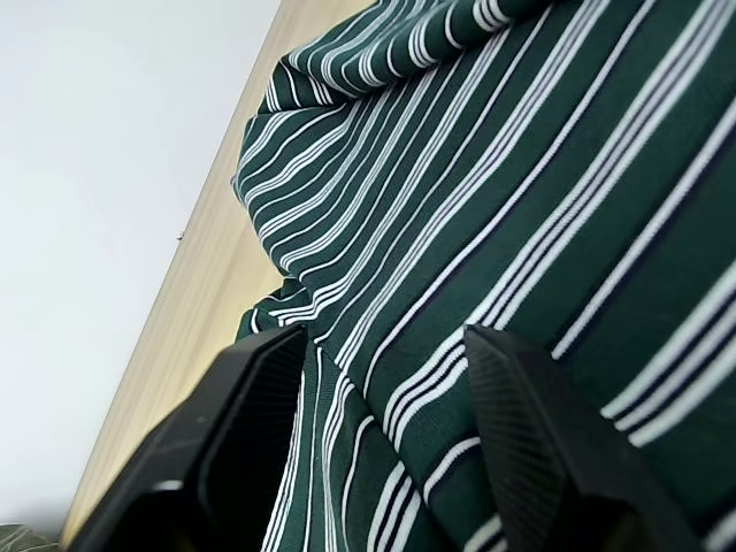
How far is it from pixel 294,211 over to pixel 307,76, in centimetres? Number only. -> 10.5
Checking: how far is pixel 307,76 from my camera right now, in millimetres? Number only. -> 257
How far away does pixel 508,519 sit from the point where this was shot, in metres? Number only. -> 0.069
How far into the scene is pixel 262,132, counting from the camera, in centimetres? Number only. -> 29.1
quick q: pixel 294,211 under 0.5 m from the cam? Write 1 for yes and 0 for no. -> 1
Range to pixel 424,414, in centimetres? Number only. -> 9.9
